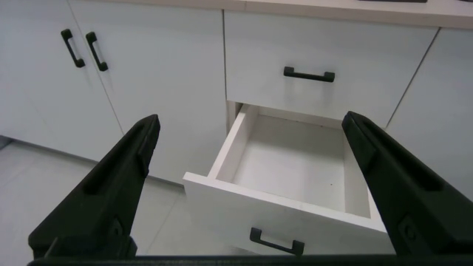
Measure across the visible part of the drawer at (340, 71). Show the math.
Physical size ≈ 37.0 cm
Endpoints: (226, 62), (411, 77)
Size in the image = √((411 − 226)² + (77 − 62)²) = 186 px
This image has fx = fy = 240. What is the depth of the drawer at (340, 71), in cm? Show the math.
Depth = focal length × physical size ÷ size in the image = 240 × 37.0 ÷ 186 = 47.7 cm
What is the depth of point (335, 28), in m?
0.441
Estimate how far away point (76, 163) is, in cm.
109.9
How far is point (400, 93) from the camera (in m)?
0.483
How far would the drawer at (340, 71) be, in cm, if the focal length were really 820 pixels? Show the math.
Depth = focal length × physical size ÷ size in the image = 820 × 37.0 ÷ 186 = 163.1 cm
